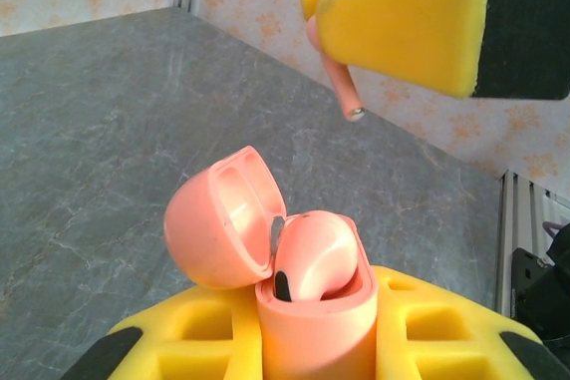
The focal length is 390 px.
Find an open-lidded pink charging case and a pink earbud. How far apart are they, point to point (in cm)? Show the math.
Open-lidded pink charging case: pixel (222, 212), depth ≈ 5.9 cm
Pink earbud: pixel (315, 259), depth ≈ 6.6 cm
Offset across the image ≈ 1.7 cm
Depth offset = 6.6 - 5.9 = 0.7 cm
Distance = √(offset across the image² + depth offset²) = √(1.7² + 0.7²) = 1.8 cm
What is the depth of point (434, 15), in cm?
8.1
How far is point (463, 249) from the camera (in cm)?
48.9
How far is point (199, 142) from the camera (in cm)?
48.7
